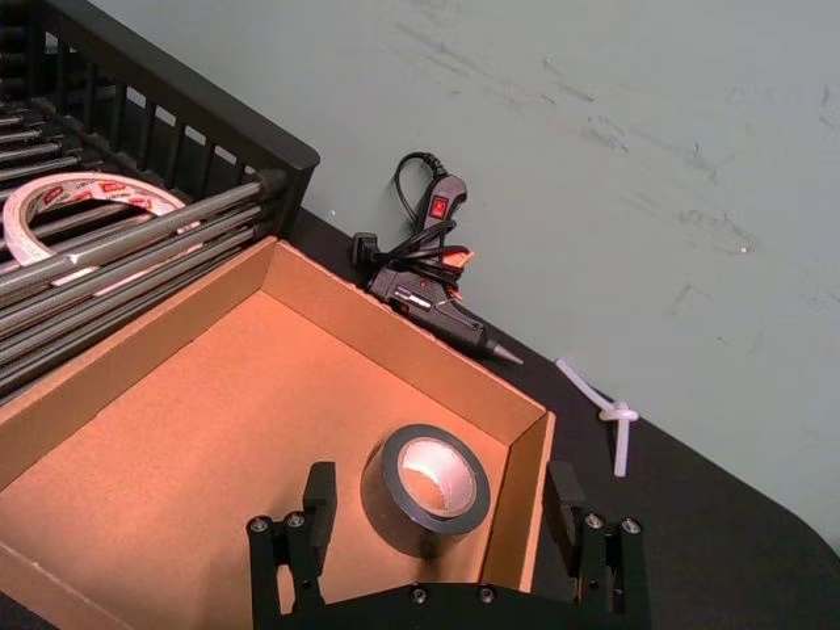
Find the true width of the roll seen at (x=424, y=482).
61 mm
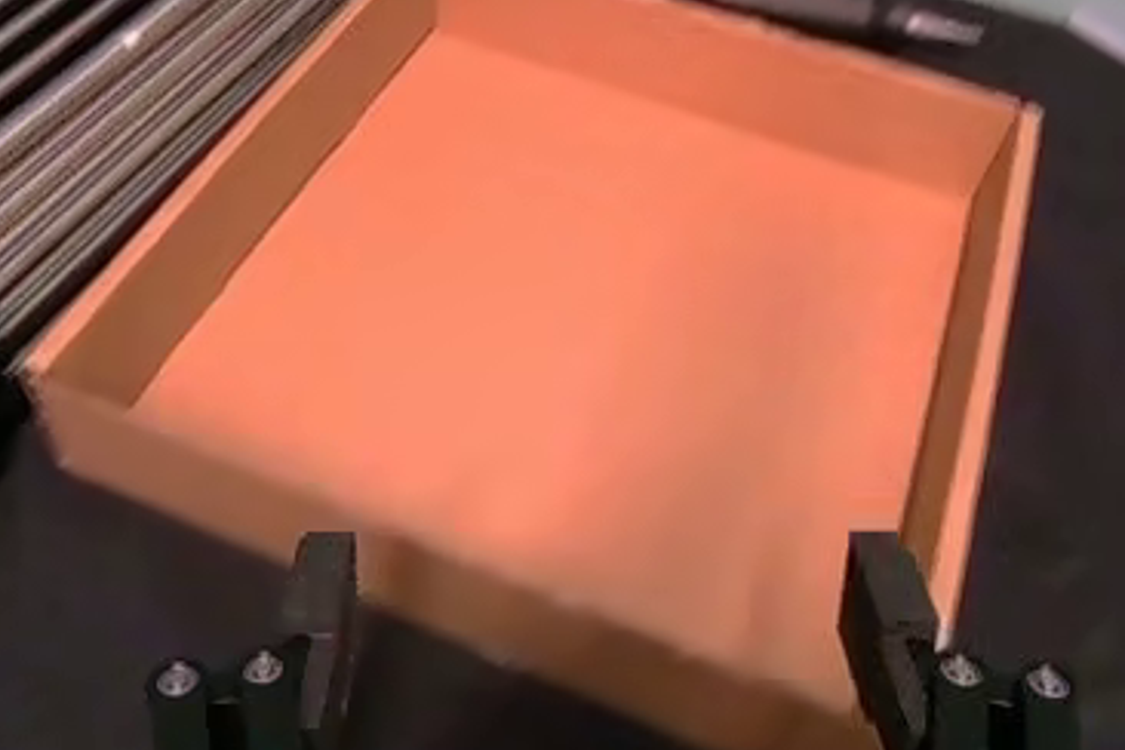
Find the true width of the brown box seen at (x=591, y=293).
203 mm
